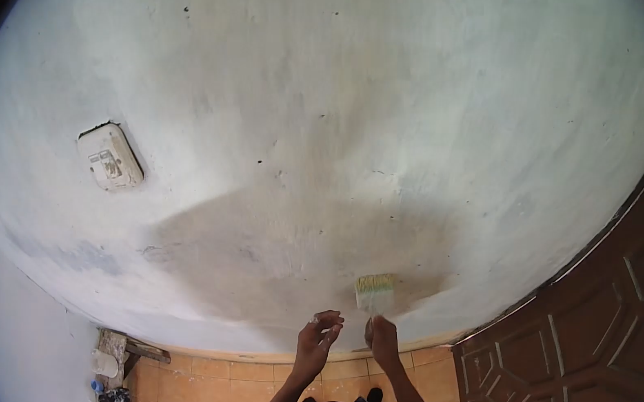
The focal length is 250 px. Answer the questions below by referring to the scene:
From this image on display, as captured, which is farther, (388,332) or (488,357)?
(488,357)

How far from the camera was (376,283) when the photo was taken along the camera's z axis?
0.42m

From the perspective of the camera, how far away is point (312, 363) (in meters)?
0.36

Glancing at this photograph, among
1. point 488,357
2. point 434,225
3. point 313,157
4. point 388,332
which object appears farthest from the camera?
point 488,357

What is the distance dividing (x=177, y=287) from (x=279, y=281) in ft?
0.76

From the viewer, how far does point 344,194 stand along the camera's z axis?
276 mm

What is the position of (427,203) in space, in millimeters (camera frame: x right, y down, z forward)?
(130, 2, 292)

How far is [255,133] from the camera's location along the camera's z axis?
0.683 feet

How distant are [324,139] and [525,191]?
11.74 inches

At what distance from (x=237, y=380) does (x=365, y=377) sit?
0.81 meters

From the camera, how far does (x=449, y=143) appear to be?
225mm

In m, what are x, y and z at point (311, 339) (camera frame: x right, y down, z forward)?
(-0.021, 0.246, 0.401)

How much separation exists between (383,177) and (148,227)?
320 millimetres

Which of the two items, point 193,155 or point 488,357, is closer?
point 193,155

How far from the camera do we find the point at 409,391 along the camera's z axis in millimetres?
372

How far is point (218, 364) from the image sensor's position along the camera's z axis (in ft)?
4.32

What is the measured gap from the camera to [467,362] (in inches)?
41.89

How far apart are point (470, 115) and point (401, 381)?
48.1 centimetres

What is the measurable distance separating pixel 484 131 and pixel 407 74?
0.11 meters

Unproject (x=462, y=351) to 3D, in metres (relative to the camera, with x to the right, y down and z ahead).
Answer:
(0.852, 0.915, 1.156)

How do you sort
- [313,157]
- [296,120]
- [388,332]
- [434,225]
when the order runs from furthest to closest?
[388,332]
[434,225]
[313,157]
[296,120]

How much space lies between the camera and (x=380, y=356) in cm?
41.8
